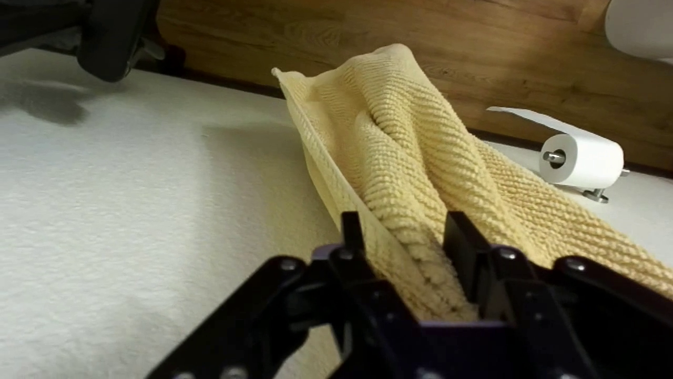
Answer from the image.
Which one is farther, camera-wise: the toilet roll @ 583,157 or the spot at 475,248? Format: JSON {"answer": "toilet roll @ 583,157"}
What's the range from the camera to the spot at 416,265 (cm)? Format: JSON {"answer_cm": 16.4}
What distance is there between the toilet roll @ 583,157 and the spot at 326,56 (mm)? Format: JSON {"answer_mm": 706}
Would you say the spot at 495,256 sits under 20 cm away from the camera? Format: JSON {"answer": true}
